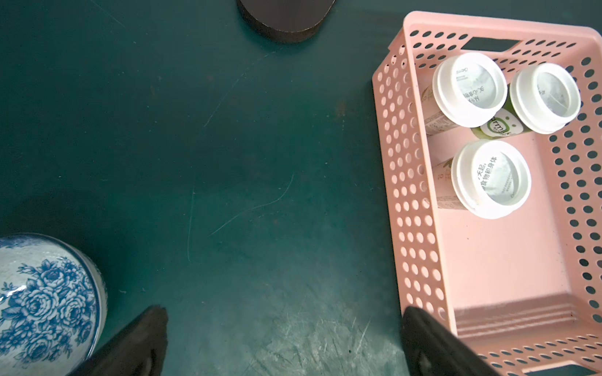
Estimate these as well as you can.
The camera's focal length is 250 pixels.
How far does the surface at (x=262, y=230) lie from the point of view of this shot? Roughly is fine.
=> 10 inches
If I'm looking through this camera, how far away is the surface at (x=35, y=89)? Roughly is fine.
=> 9 inches
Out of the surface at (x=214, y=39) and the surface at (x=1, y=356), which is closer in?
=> The surface at (x=1, y=356)
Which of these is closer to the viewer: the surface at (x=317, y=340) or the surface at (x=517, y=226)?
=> The surface at (x=317, y=340)
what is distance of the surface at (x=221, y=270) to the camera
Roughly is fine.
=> 10 inches
